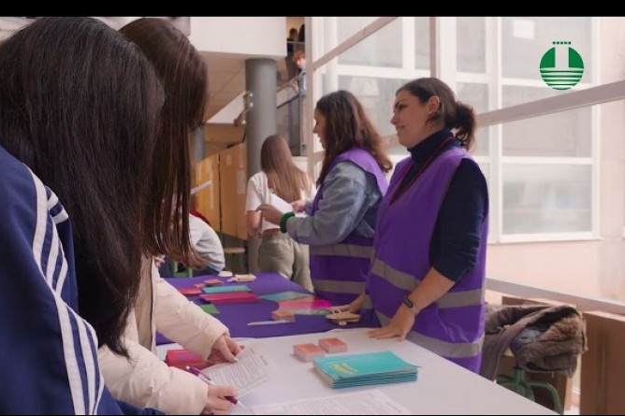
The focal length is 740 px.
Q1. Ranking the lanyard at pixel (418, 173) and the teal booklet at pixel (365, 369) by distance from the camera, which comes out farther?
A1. Looks like the lanyard.

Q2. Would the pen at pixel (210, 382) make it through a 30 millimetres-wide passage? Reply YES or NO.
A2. YES.

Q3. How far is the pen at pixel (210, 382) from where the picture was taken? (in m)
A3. Its depth is about 1.423 metres.

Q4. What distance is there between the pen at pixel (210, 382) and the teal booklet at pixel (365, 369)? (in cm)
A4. I'd say 30.0 centimetres.

